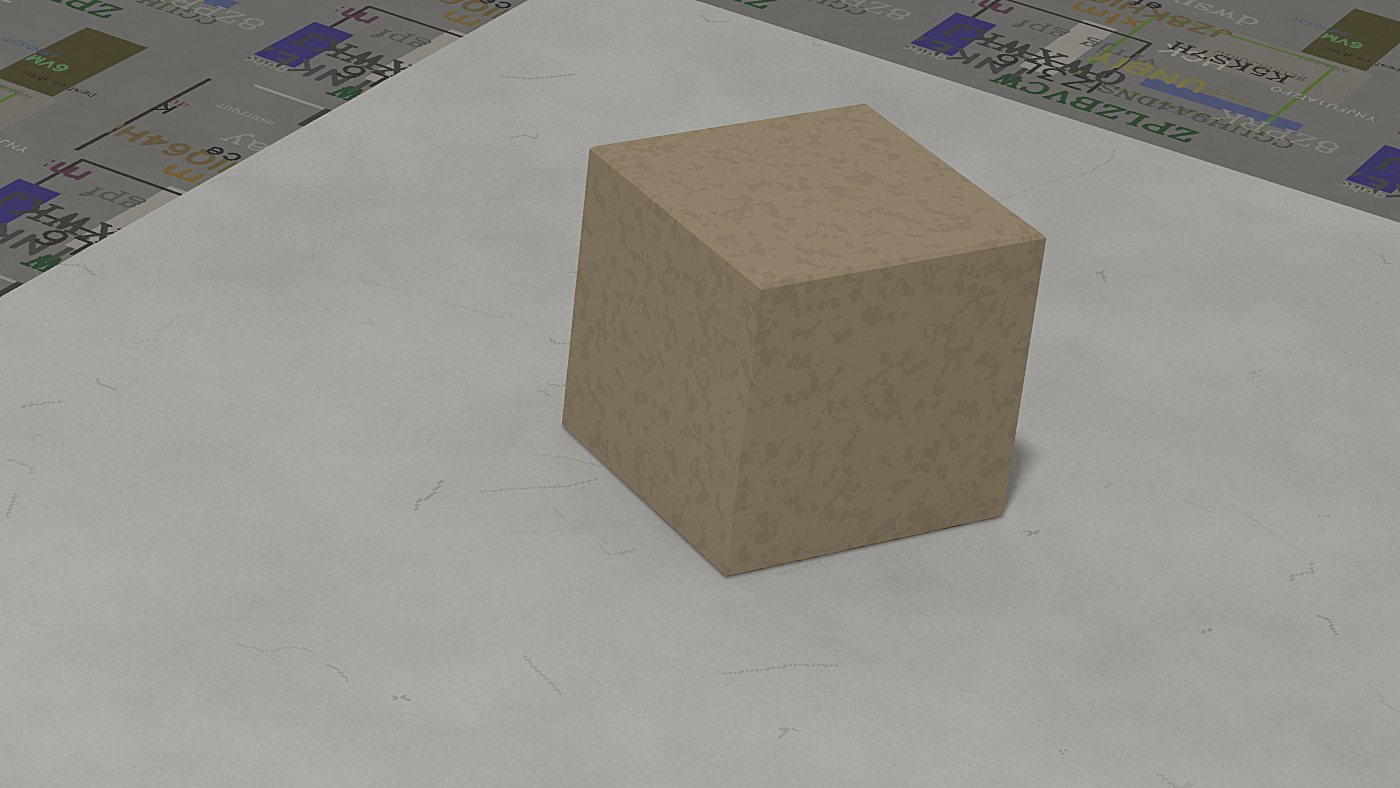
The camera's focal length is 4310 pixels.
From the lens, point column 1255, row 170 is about 115.2 inches away.
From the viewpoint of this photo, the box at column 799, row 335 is 31.6 inches away.
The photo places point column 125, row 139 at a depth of 109.7 inches.
